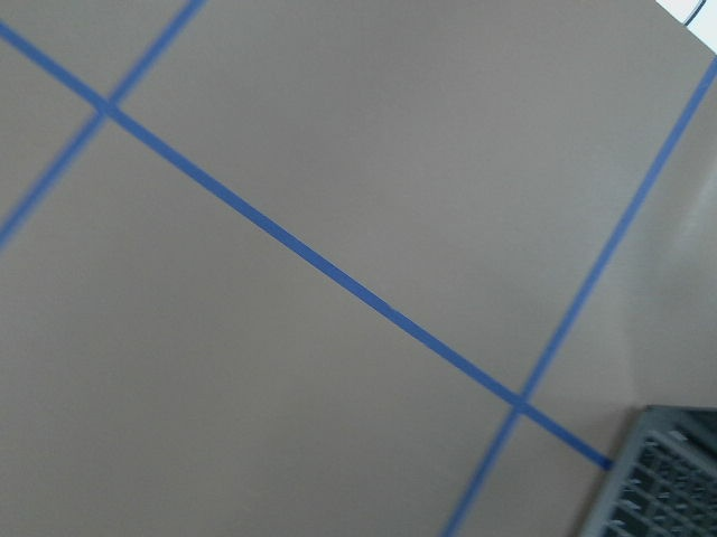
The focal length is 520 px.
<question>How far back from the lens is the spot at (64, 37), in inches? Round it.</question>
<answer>16 in</answer>
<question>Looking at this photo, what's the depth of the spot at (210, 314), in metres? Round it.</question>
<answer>0.40 m</answer>
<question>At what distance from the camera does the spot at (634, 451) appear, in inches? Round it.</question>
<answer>16 in</answer>
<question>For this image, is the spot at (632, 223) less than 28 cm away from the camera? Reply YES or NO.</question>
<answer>NO</answer>
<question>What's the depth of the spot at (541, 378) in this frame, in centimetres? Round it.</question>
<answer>41 cm</answer>
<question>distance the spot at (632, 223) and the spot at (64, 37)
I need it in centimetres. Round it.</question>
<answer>48 cm</answer>
